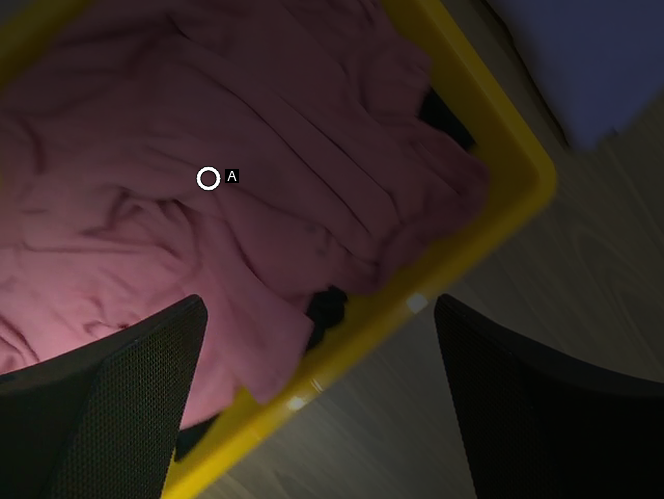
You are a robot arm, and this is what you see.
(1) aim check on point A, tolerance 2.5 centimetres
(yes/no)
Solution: No.
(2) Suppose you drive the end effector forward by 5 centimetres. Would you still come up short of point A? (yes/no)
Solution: Yes.
